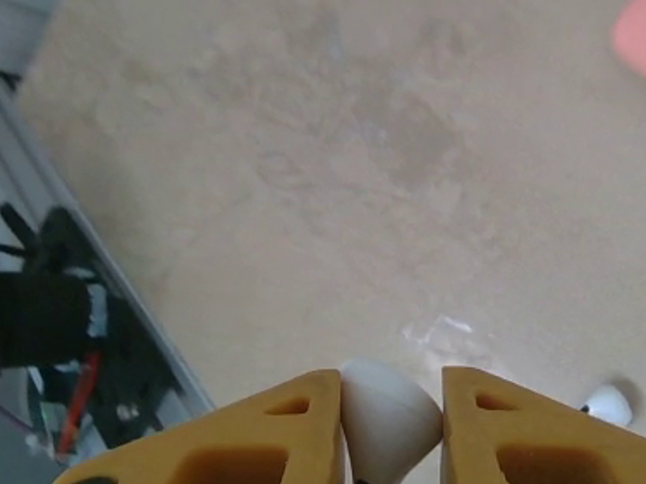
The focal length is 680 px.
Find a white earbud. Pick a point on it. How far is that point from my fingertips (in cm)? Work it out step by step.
Where the fingertips would meet: at (396, 401), depth ≈ 9.4 cm
White earbud: at (607, 402), depth ≈ 25.7 cm
Ahead = object depth - fingertip depth = 25.7 - 9.4 = 16.3 cm
Right of the fingertips ≈ 8.2 cm
Down from the fingertips ≈ 6.0 cm
Total distance = sqrt(ahead^2 + right^2 + down^2) = sqrt(16.3^2 + 8.2^2 + 6.0^2) = 19.2 cm
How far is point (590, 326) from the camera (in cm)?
27.6
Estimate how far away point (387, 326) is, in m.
0.33
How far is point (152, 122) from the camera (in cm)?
48.6
